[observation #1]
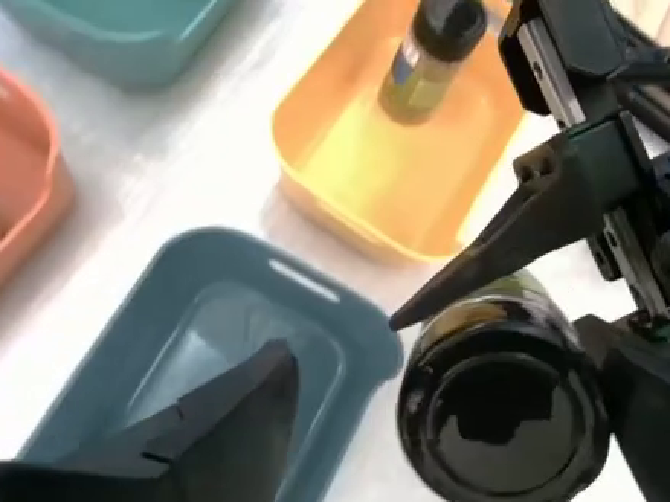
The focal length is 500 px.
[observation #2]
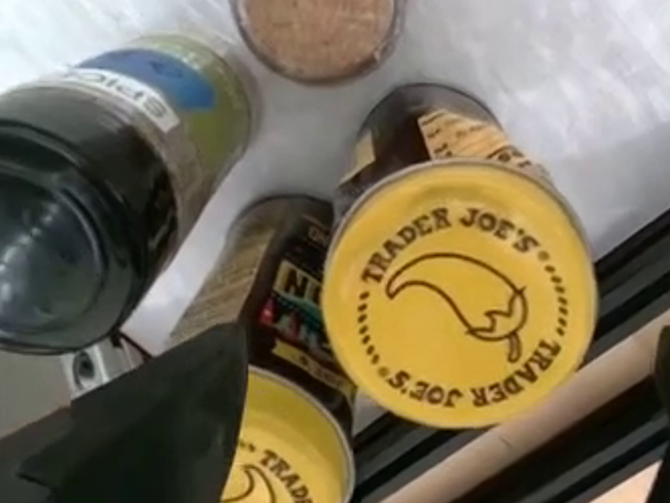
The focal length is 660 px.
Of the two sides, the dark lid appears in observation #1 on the right.
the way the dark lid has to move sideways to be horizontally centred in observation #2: right.
